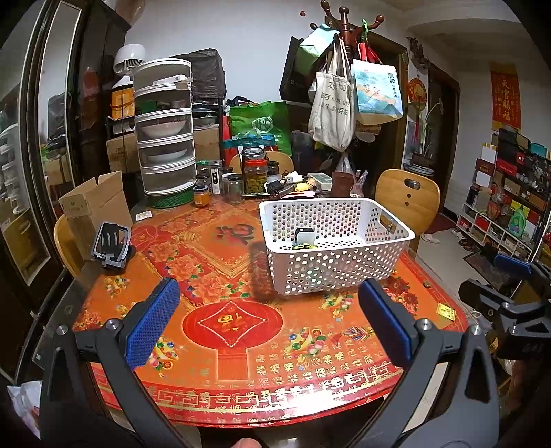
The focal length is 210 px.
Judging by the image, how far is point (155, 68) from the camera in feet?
1.791

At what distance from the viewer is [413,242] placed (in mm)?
1045

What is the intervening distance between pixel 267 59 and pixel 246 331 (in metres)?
1.749

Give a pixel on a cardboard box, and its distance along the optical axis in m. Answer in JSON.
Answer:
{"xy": [92, 203], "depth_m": 0.407}

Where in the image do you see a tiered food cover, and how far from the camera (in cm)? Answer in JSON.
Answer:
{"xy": [165, 134], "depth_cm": 68.2}

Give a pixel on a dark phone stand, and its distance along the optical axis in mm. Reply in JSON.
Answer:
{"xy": [111, 245], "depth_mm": 438}

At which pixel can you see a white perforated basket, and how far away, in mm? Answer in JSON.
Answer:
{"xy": [344, 275], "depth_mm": 380}

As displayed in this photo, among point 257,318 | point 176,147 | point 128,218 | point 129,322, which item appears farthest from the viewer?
point 176,147

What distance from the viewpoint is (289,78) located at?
0.972m

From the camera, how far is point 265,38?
124.8cm

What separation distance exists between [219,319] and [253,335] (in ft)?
0.238

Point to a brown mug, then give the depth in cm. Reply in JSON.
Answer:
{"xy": [341, 184], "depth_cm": 80.1}

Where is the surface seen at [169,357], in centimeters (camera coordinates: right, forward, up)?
(-16.4, 26.5, -23.3)

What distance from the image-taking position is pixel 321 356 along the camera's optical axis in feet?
0.920

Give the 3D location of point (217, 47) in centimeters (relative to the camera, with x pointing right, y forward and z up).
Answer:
(-39.2, 119.4, 129.1)

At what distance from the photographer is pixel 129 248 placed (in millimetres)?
510

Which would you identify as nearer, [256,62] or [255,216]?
[255,216]

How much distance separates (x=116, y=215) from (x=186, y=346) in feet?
1.551

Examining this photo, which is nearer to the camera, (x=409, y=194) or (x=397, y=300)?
(x=397, y=300)

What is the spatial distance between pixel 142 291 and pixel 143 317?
1.354ft

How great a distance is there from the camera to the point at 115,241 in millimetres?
441

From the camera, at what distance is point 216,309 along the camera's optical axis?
0.372m
